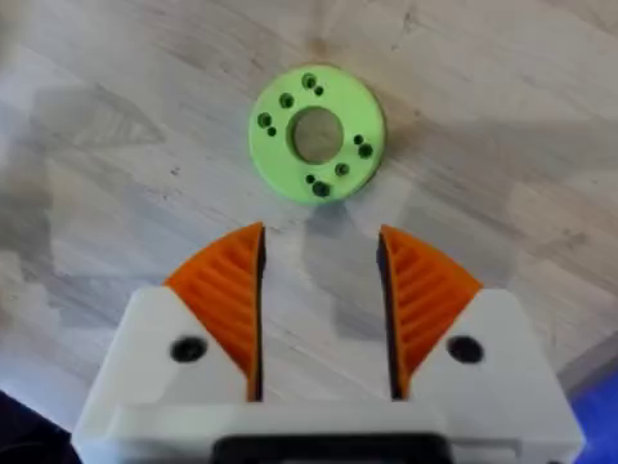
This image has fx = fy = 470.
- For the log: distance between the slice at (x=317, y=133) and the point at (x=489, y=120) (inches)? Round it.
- 4 inches.
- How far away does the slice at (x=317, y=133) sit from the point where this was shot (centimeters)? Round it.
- 32 centimeters.
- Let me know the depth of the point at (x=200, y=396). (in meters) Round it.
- 0.13 meters.
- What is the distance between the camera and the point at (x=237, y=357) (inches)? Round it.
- 6 inches.
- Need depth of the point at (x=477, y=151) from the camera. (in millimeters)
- 309 millimeters.
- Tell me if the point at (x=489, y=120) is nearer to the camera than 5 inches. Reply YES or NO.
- NO.
